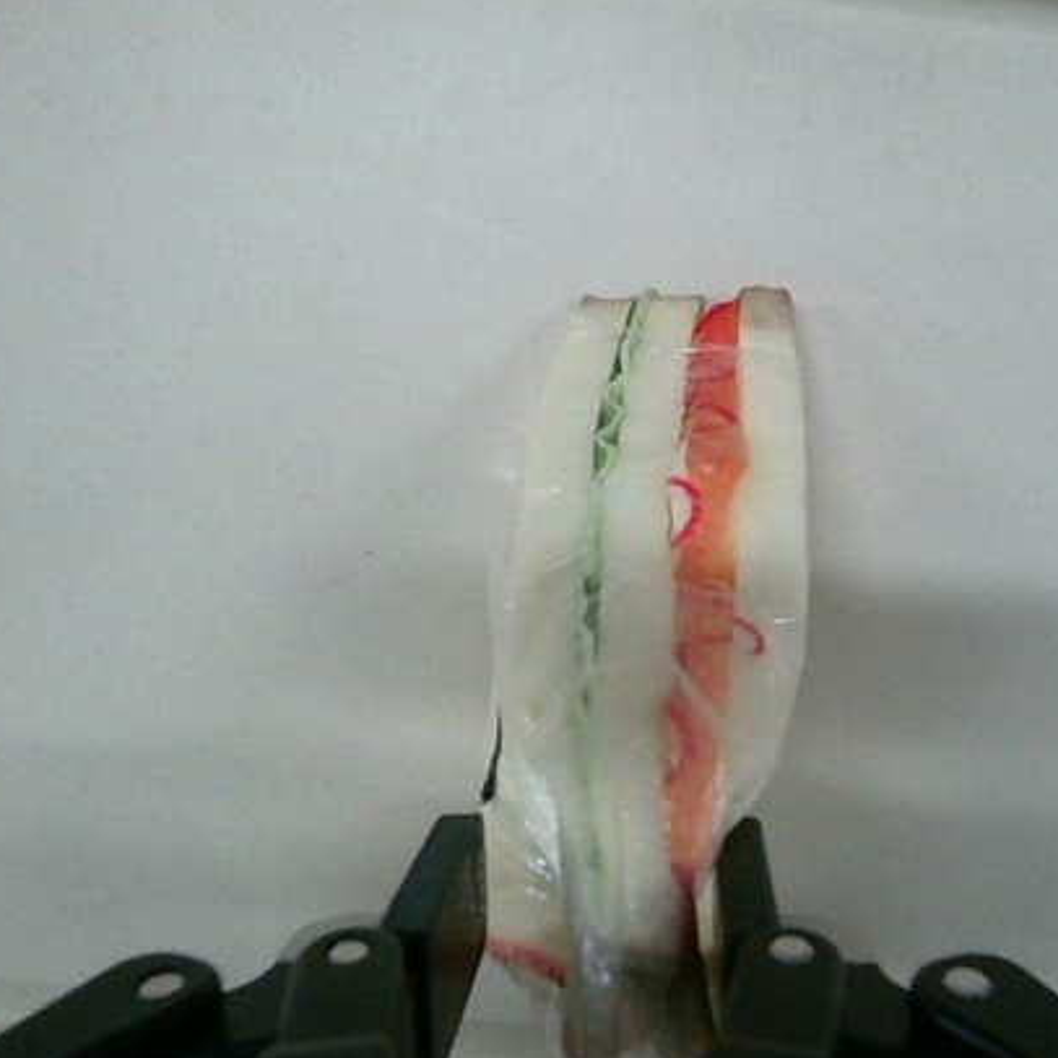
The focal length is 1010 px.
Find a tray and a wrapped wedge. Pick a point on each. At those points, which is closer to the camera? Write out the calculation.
Tray: at (154, 427), depth ≈ 22.1 cm
Wrapped wedge: at (651, 687), depth ≈ 15.2 cm
Depths: 15.2 < 22.1
Closer to the camera: wrapped wedge
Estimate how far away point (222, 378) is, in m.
0.22
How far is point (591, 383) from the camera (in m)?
0.18
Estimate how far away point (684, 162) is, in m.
0.21
